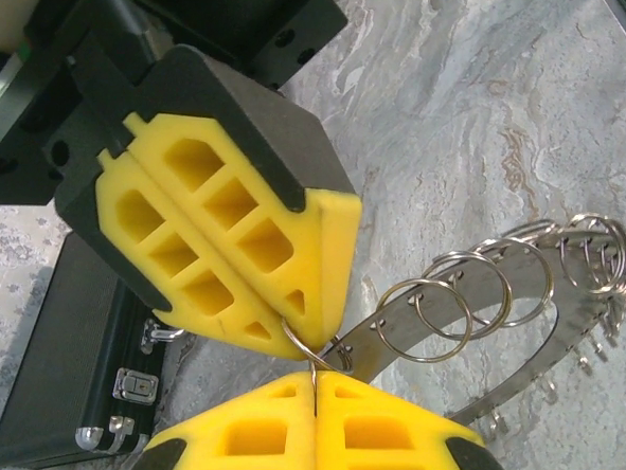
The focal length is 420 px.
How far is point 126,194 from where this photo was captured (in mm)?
91

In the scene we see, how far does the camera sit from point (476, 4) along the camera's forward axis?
36.5 centimetres

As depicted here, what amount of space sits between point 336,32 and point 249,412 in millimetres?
111

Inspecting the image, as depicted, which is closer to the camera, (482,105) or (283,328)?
(283,328)

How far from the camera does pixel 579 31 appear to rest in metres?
0.288

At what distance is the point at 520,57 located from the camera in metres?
0.309

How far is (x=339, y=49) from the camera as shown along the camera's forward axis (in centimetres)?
47.3

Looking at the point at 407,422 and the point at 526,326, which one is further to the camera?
the point at 526,326

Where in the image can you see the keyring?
(462, 312)

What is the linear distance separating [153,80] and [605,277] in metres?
0.136

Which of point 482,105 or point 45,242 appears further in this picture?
point 45,242

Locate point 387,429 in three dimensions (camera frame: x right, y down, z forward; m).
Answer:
(0.013, 0.034, 0.071)

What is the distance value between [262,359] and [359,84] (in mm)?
280

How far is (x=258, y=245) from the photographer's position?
0.093 metres

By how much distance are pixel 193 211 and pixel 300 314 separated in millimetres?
33

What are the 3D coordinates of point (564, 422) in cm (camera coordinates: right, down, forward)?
(12.0, 9.0, 19.6)

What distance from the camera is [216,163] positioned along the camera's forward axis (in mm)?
93

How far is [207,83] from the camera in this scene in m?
0.079
